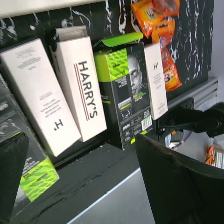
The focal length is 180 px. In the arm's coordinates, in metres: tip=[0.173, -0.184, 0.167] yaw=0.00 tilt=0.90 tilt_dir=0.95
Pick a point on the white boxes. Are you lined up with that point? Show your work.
White boxes: at (40, 93)
Going straight down, the gripper lands at: (28, 114)
Gap right in the image ≈ 0.015 m
Gap up in the image ≈ 0.029 m
Image right, in the arm's axes = (cos(yaw), sin(yaw)) = (cos(0.00), sin(0.00)) = (1.000, 0.000)
Image up, in the arm's axes = (-sin(yaw), cos(yaw)) = (0.000, 1.000)
Move = gap right × image right + gap up × image up = 0.015 × (1.000, 0.000) + 0.029 × (0.000, 1.000) = (0.015, 0.029) m
Goal = tip + move = (0.173, -0.184) + (0.015, 0.029) = (0.188, -0.155) m
Length of the move = √(0.015² + 0.029²) = 0.033 m
Lined up (within 0.02 m)? 0.033 ≥ 0.02, so no
